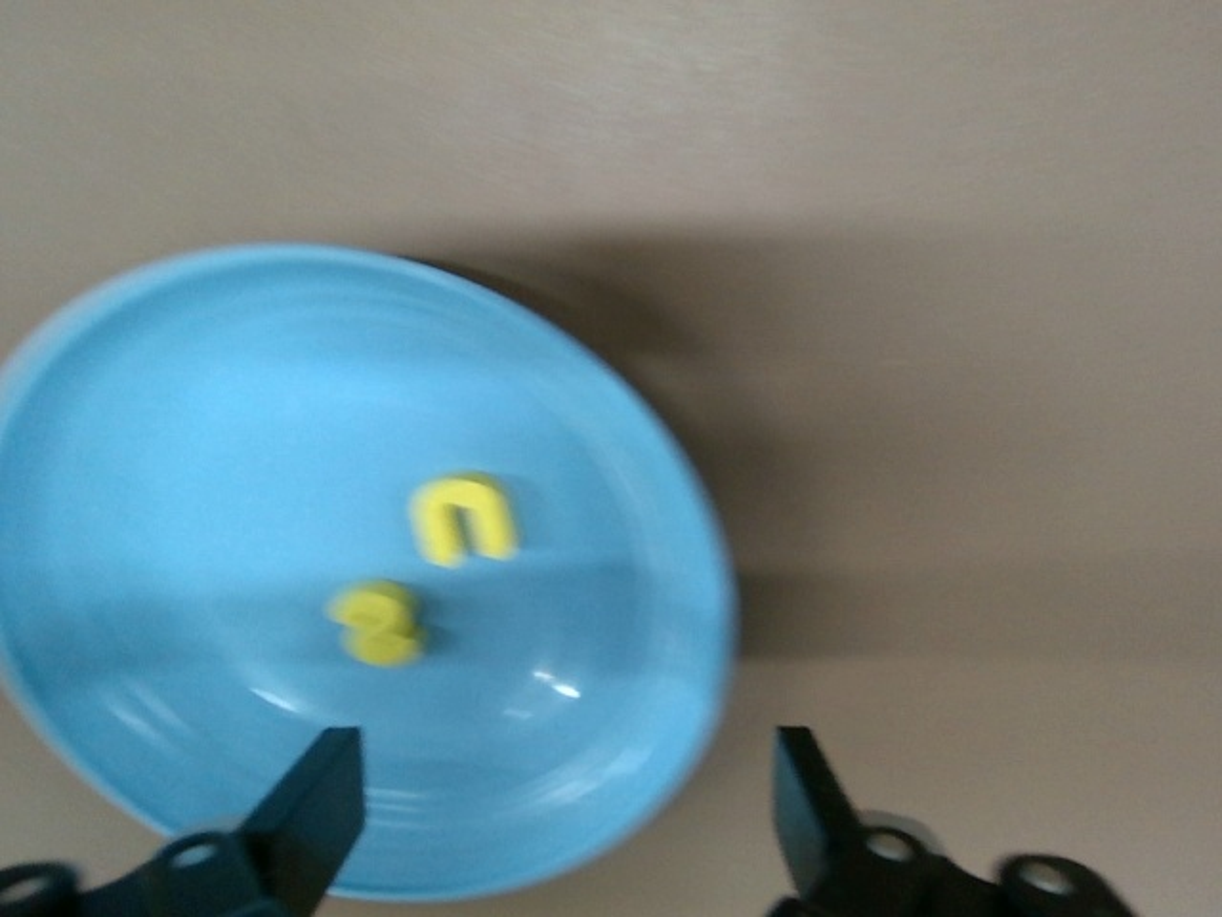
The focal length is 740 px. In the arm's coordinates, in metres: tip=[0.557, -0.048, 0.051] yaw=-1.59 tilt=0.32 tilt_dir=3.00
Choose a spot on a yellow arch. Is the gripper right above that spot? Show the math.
Yellow arch: pixel (463, 522)
Where the gripper would land: (586, 619)
Error right in the picture ≈ -0.033 m
Error up in the picture ≈ 0.029 m
Picture right, in the arm's axes = (cos(yaw), sin(yaw)) = (cos(-1.59), sin(-1.59)) = (-0.019, -1.000)
Picture up, in the arm's axes = (-sin(yaw), cos(yaw)) = (1.000, -0.019)
Move = error right · picture right + error up · picture up = -0.033 · (-0.019, -1.000) + 0.029 · (1.000, -0.019) = (0.030, 0.032) m
Goal = tip + move = (0.557, -0.048) + (0.030, 0.032) = (0.587, -0.016) m
Distance to move = √(0.030² + 0.032²) = 0.044 m
Lined up (within 0.02 m)? 0.044 ≥ 0.02, so no
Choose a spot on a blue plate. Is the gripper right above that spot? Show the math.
Blue plate: pixel (191, 419)
Where the gripper would land: (586, 619)
Error right in the picture ≈ -0.101 m
Error up in the picture ≈ 0.060 m
Picture right, in the arm's axes = (cos(yaw), sin(yaw)) = (cos(-1.59), sin(-1.59)) = (-0.019, -1.000)
Picture up, in the arm's axes = (-sin(yaw), cos(yaw)) = (1.000, -0.019)
Move = error right · picture right + error up · picture up = -0.101 · (-0.019, -1.000) + 0.060 · (1.000, -0.019) = (0.062, 0.100) m
Goal = tip + move = (0.557, -0.048) + (0.062, 0.100) = (0.619, 0.052) m
Distance to move = √(0.062² + 0.100²) = 0.118 m
Lined up (within 0.02 m)? 0.118 ≥ 0.02, so no
